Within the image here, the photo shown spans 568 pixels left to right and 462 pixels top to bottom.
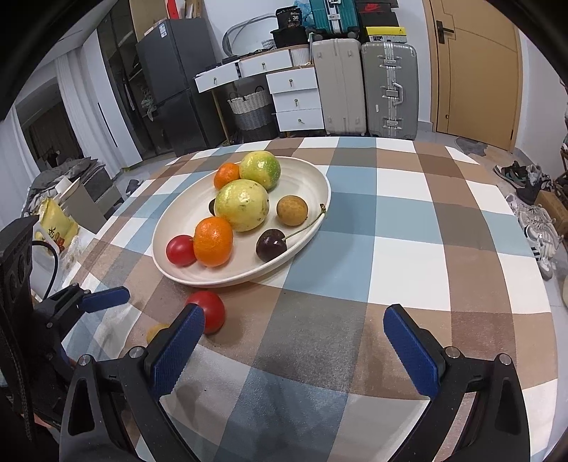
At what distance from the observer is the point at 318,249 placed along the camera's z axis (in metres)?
0.185

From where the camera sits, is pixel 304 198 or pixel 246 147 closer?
pixel 304 198

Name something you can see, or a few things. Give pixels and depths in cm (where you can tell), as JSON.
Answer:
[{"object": "checked tablecloth", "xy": [408, 231], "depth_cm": 17.9}, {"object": "wooden door", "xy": [472, 71]}]

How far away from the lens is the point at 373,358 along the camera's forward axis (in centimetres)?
11.7

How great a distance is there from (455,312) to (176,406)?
211 millimetres

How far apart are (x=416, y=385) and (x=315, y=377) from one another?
0.067 m

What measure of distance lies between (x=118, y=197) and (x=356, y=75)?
1.964 meters

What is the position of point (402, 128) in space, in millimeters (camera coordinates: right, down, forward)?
(686, -753, 1124)

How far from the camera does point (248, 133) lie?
155.9 cm

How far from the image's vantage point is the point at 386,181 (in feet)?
0.775

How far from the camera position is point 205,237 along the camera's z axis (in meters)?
0.162

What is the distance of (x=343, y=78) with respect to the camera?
1.035m

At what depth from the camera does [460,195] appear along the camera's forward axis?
0.198 meters

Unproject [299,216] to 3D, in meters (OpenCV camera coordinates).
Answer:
(0.004, -0.026, 0.190)

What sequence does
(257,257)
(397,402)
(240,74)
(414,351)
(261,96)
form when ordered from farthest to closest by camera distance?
(261,96) → (240,74) → (257,257) → (397,402) → (414,351)

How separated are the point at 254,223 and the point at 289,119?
4.900 ft

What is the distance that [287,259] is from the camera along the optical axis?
0.159m

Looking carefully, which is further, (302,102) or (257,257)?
(302,102)
